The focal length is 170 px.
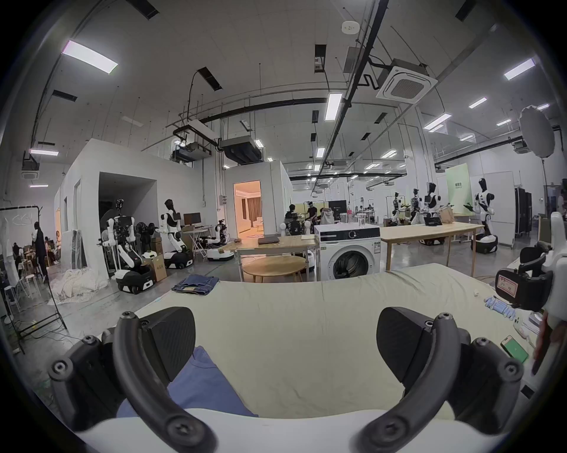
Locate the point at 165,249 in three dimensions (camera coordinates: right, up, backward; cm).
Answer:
(-342.6, -63.9, -407.7)

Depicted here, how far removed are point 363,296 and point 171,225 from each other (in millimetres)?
3804

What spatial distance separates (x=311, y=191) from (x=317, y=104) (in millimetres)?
3998

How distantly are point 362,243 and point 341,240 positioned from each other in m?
0.198

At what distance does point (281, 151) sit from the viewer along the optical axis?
8.726 metres

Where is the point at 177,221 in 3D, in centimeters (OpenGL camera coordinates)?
(-240.4, 12.8, -331.5)

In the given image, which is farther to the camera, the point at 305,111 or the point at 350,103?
the point at 305,111

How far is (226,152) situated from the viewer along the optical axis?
502.6cm

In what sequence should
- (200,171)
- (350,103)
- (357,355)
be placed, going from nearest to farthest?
1. (357,355)
2. (350,103)
3. (200,171)

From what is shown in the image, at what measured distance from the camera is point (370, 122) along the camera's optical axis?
6460 mm

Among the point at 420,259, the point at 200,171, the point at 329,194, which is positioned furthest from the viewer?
the point at 329,194

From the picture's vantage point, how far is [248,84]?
13.089 feet

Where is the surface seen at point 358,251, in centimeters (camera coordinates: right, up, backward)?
(68.0, -22.5, -142.2)

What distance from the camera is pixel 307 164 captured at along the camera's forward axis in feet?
27.985

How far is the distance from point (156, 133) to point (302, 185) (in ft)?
22.843

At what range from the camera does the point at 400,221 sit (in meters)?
5.270

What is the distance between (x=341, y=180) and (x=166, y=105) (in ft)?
26.631

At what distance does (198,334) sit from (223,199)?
6270 millimetres

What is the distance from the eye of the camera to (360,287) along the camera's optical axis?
86.8cm

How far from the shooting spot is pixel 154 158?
11.996 ft

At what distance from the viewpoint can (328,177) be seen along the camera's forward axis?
24.979 ft

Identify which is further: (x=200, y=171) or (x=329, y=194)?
(x=329, y=194)
